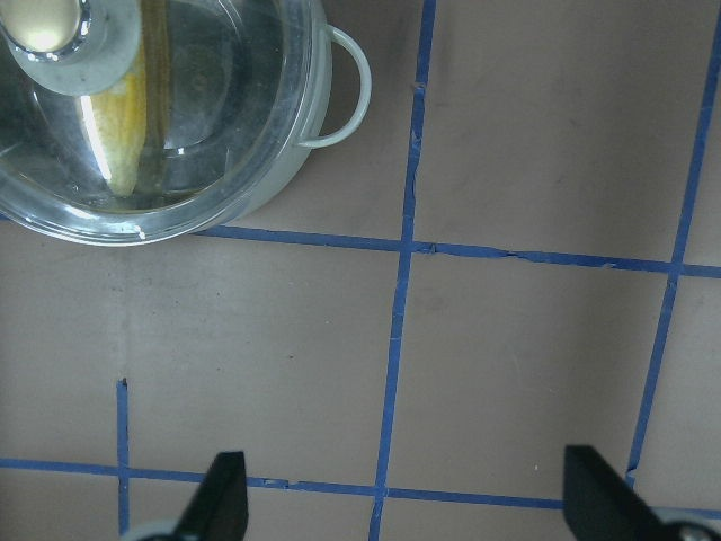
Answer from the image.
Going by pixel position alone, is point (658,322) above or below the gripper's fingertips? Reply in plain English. In the 2D image, point (658,322) is above the gripper's fingertips.
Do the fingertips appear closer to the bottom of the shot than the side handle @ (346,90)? Yes.
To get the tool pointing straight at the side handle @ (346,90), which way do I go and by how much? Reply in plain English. In the wrist camera view, aligning the jaws with the side handle @ (346,90) takes a move of 2.6 cm left and 17.3 cm up.
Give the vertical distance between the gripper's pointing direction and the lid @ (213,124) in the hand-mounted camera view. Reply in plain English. In the tool frame, the up-or-down offset from the tool line to the lid @ (213,124) is 13.8 cm up.
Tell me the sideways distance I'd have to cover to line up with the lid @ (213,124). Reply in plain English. Relative to the jaws, the side-to-side position of the lid @ (213,124) is 12.1 cm left.
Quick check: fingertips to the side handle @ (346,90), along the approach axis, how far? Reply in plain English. The along-axis distance from the fingertips to the side handle @ (346,90) works out to 28.6 cm.
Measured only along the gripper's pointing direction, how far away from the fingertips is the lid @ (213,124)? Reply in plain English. In the pointing direction, the distance still to close between the jaws and the lid @ (213,124) is 23.6 cm.
